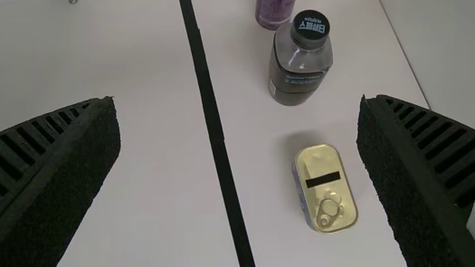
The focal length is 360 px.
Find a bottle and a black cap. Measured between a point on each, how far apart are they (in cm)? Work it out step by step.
Bottle: pixel (300, 61), depth ≈ 39.1 cm
Black cap: pixel (310, 25), depth ≈ 36.7 cm
Gap in the image plane ≈ 3.7 cm
Depth gap = 39.1 - 36.7 = 2.4 cm
Distance = √(gap in the image plane² + depth gap²) = √(3.7² + 2.4²) = 4.4 cm
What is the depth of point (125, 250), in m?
0.418
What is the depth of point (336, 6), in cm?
58.1
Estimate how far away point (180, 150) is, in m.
0.469
